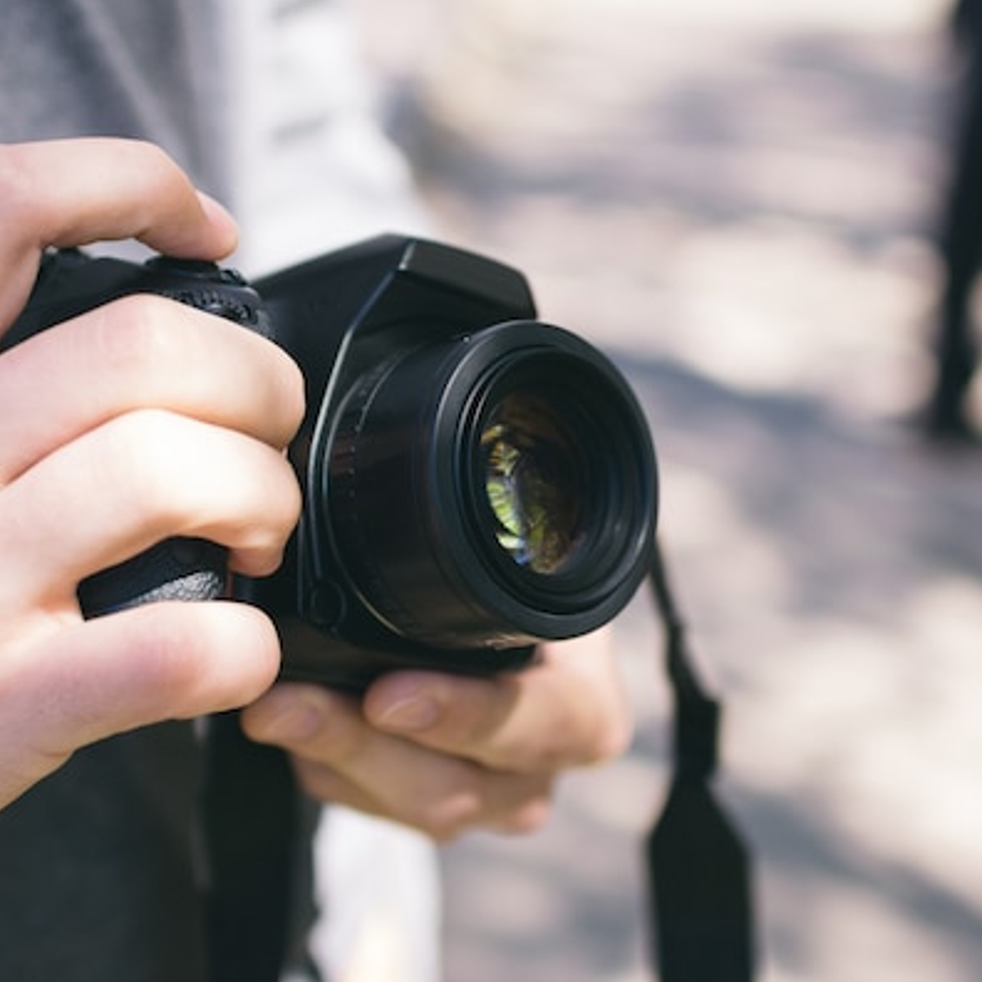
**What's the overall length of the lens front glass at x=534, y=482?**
Around 0.039m long.

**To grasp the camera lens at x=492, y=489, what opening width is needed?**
My estimate is 0.067m.

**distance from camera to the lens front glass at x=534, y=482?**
Roughly 0.545m from the viewpoint.

